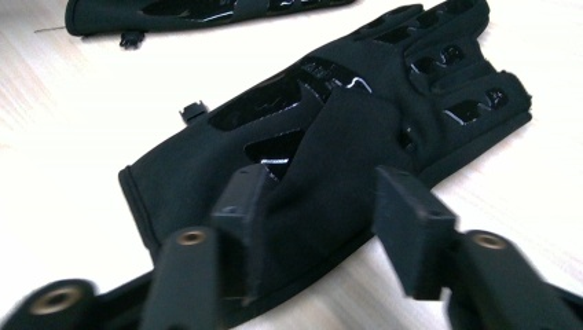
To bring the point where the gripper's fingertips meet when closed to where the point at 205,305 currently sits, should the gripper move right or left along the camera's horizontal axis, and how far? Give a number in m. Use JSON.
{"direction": "left", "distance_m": 0.023}

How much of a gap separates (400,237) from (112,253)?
124 millimetres

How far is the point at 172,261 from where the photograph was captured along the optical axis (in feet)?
0.197

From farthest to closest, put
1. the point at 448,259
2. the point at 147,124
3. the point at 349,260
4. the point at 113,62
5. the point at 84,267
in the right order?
the point at 113,62, the point at 147,124, the point at 84,267, the point at 349,260, the point at 448,259

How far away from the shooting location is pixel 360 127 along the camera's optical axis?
121mm

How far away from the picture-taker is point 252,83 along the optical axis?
17.2cm

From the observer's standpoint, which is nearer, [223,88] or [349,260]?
[349,260]

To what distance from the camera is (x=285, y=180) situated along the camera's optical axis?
0.107 meters

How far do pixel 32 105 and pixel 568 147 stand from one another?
291 millimetres

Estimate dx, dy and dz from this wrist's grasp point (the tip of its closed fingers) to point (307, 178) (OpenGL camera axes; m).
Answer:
(-0.003, 0.002, 0.005)

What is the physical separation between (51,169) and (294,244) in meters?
0.143

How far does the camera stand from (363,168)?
0.110 metres

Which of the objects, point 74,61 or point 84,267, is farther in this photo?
point 74,61

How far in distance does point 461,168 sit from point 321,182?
0.237 ft

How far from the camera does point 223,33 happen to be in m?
0.194

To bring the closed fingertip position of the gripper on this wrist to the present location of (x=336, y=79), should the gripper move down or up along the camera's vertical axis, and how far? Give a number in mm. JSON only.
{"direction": "up", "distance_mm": 47}

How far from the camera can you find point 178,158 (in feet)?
0.403

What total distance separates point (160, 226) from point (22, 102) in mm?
154

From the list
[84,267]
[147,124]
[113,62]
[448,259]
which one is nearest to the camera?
[448,259]

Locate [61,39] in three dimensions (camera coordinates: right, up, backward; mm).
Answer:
(-160, 88, -207)

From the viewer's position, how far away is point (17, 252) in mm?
137

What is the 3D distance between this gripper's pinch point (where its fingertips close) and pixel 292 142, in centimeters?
1.9

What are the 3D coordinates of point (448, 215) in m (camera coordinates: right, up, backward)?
(0.035, -0.011, -0.067)

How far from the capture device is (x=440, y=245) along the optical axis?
0.220 feet

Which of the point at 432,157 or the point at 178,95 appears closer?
the point at 432,157

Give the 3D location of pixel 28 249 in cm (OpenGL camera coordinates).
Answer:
(-12.1, -3.9, -13.7)

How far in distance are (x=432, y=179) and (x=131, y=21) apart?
0.208 m
